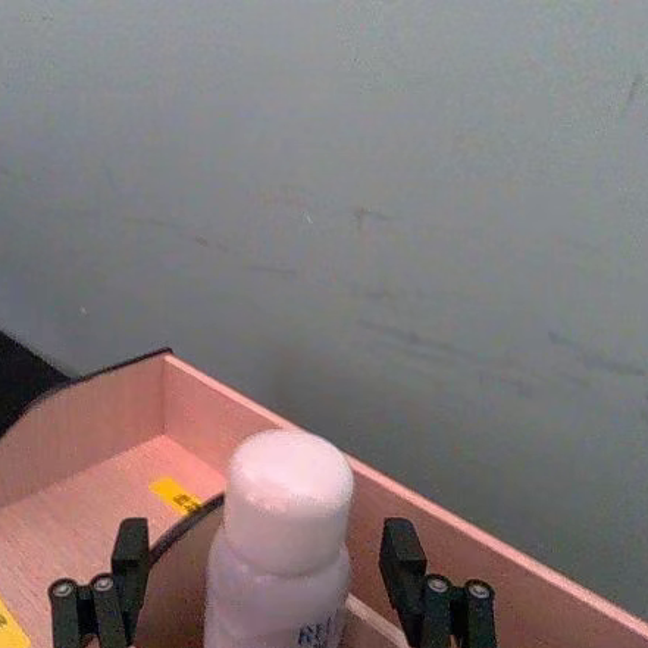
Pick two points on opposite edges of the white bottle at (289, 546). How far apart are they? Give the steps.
True size: about 3.9 cm
Opposite edges: (213, 544), (345, 548)
Apparent size = sqrt((345 - 213)^2 + (548 - 544)^2) = 132 px
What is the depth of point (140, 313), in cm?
47.2
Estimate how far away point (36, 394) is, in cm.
54.4
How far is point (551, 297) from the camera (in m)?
0.26
